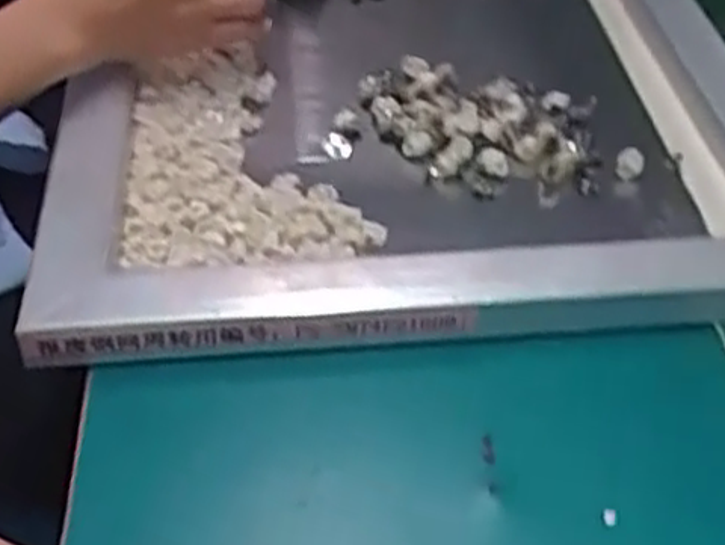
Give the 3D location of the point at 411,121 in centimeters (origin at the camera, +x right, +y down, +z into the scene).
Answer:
(3.0, -9.3, 63.7)

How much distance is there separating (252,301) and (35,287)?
0.330 feet

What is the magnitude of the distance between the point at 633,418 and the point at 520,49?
1.212ft

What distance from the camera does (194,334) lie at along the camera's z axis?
0.485 metres

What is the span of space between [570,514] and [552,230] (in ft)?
0.528

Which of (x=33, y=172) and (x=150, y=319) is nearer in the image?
(x=150, y=319)

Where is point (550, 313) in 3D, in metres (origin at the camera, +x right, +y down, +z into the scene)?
(0.092, 0.020, 0.499)

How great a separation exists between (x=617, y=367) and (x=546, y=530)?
93mm

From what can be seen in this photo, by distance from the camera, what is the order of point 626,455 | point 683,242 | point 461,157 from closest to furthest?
point 626,455 → point 683,242 → point 461,157

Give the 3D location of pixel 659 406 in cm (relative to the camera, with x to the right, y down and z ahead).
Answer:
(13.7, 6.2, 47.0)

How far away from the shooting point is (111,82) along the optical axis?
2.104ft

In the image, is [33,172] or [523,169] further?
[33,172]

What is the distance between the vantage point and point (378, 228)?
551 millimetres

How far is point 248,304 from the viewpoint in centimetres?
48.6

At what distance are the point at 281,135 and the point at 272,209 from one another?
11.7 cm

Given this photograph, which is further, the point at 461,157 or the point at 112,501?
the point at 461,157

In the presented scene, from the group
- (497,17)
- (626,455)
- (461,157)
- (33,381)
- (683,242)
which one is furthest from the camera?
(497,17)

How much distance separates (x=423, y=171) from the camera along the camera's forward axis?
611 millimetres

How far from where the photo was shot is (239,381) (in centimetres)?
49.3

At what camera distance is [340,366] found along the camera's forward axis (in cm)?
49.2

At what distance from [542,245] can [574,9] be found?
321mm

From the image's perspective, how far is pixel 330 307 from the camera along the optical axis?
0.495 metres

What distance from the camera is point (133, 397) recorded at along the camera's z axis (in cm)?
50.3
